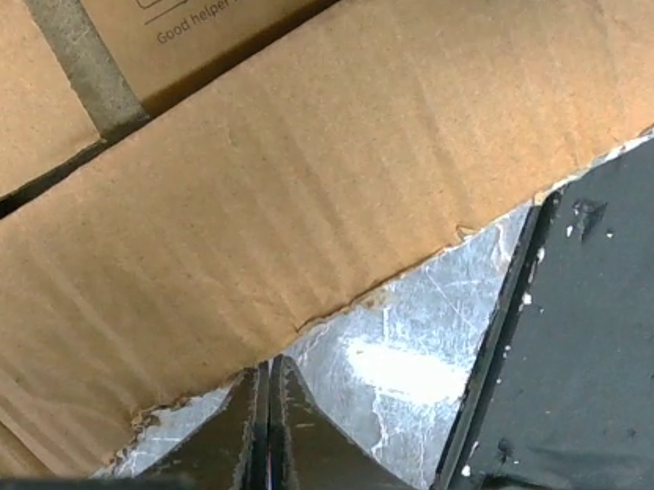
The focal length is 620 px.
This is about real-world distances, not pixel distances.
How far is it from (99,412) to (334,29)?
8.9 cm

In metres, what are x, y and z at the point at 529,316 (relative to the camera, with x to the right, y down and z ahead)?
(0.081, 0.029, 0.254)

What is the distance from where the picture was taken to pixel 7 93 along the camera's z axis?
0.380 feet

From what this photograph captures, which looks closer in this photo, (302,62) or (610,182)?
(302,62)

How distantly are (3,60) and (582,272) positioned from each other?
219 millimetres

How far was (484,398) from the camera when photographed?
0.835 ft

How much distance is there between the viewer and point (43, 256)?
0.377 feet

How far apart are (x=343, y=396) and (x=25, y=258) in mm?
163

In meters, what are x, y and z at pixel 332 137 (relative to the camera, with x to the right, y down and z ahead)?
(0.001, -0.020, 0.118)

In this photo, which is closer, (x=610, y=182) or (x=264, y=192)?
(x=264, y=192)

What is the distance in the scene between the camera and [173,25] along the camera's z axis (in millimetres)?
127

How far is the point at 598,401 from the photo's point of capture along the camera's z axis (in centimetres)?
25.6

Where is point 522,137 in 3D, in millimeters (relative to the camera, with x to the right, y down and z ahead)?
(38, -21, 124)

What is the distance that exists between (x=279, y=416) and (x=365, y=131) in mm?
55

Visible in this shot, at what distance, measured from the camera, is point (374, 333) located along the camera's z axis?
25.1 cm

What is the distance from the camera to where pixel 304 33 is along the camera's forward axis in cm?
11.5

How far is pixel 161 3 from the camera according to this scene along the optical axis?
0.417 ft

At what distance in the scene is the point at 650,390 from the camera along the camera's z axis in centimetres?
25.6

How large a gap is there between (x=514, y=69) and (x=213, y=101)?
0.185 ft

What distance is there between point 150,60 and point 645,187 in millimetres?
205
